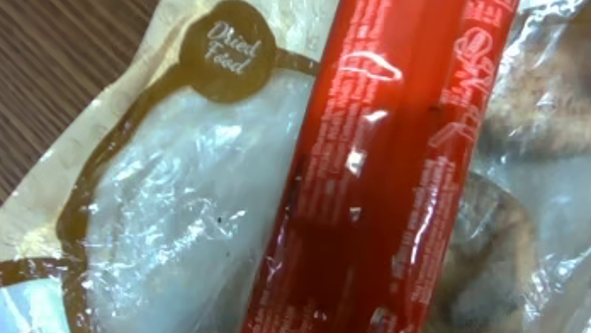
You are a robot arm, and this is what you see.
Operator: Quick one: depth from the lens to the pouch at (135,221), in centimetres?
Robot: 10.9cm
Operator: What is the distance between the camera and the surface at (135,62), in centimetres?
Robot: 13.5cm
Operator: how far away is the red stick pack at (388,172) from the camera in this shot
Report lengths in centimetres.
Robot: 9.0cm
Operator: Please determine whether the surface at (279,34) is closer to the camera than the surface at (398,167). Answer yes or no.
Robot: no
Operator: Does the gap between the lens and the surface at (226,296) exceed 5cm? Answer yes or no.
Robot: yes
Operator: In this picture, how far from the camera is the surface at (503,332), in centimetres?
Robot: 9.5cm
